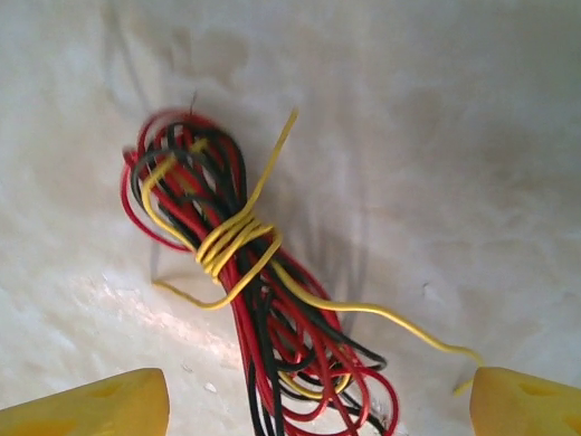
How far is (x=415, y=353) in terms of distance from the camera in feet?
0.715

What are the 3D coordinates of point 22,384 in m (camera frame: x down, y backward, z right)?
(0.090, -0.243, -0.144)

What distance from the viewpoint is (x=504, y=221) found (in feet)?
0.681

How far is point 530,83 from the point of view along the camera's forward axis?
0.201 metres

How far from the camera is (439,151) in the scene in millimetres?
208

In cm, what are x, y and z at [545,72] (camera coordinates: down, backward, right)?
(-6.9, -20.0, 12.0)

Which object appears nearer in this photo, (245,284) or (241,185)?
(245,284)

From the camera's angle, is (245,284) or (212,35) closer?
(245,284)

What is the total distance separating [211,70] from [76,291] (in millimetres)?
133

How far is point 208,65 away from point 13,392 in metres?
0.204

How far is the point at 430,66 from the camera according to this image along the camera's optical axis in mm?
206

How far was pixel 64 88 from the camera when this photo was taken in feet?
0.744

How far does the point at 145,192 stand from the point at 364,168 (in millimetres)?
101

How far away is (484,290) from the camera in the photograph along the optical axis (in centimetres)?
21.1

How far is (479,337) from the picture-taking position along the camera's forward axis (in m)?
0.213

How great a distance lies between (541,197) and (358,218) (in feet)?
0.292
